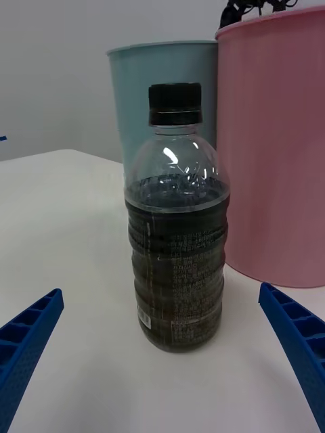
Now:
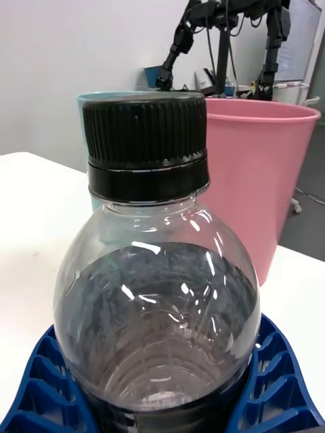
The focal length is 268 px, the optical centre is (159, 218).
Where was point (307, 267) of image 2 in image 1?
out of view
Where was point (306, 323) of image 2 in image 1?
out of view
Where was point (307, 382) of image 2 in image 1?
out of view
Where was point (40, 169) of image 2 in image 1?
[79, 161]
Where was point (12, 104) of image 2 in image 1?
[60, 110]
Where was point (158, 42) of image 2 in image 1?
hidden
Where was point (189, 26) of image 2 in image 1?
[237, 8]
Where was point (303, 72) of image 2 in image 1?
out of view
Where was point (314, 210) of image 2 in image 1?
out of view
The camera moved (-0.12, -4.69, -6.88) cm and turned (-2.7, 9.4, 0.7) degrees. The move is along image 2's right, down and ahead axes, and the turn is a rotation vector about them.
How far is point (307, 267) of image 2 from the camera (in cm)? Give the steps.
Same point in image 1: out of view, so can't triangulate
Depth by eye ≈ 39.9 cm
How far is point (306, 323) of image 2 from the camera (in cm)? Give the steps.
Same point in image 1: out of view, so can't triangulate
Depth by eye ≈ 31.0 cm
